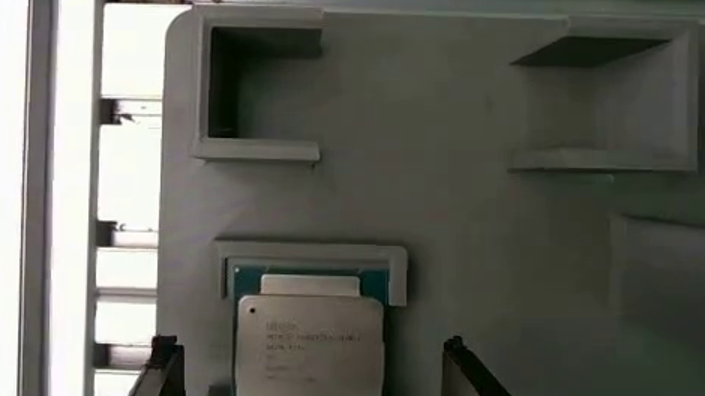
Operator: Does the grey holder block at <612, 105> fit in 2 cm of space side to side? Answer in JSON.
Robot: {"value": false}
